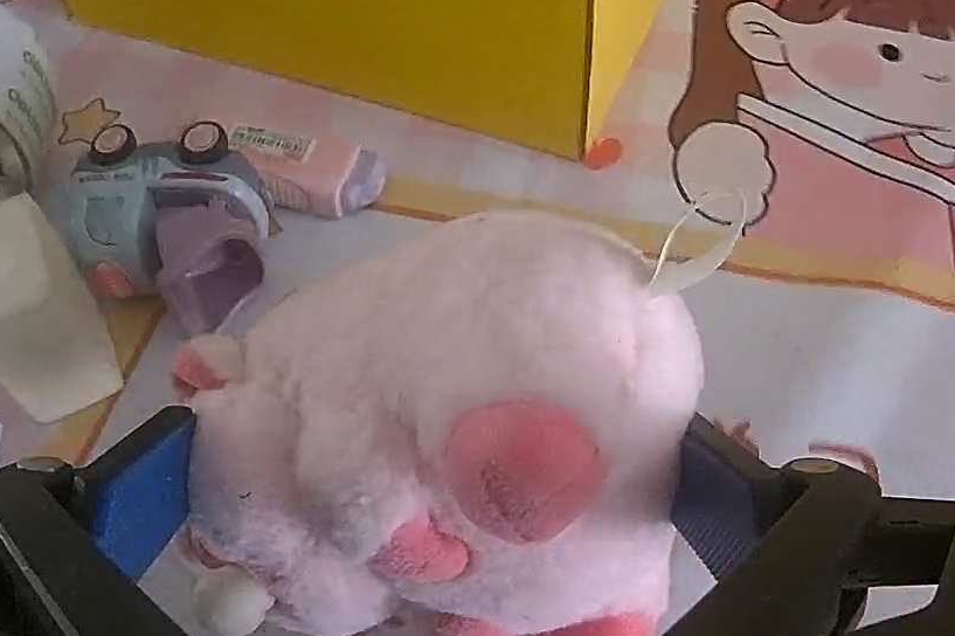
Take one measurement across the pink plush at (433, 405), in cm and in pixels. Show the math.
Actual size ≈ 5.9 cm
Edge pixels: (407, 612), (457, 221)
Apparent size = √((457 - 407)² + (612 - 221)²) = 394 px
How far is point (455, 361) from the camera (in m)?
0.113
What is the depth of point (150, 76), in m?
0.329
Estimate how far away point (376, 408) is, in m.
0.117
